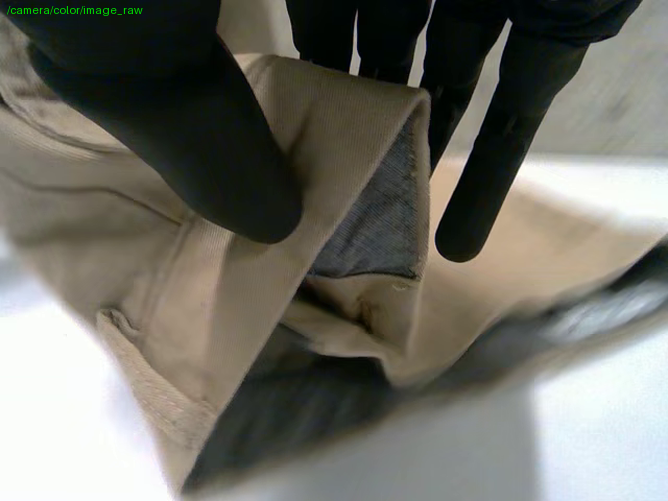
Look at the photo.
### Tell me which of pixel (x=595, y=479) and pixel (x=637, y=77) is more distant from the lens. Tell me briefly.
pixel (x=637, y=77)

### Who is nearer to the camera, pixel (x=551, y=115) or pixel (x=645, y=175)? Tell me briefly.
Going with pixel (x=645, y=175).

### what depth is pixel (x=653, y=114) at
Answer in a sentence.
The camera is 54.7 centimetres from pixel (x=653, y=114).

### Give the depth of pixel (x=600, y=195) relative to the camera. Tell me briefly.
42.5 centimetres from the camera.

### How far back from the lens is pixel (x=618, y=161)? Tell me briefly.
58.1 centimetres, roughly.

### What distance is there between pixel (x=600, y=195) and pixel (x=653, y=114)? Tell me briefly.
~23.1 centimetres

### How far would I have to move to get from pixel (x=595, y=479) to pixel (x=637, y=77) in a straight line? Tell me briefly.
Best guess: 55.0 centimetres.

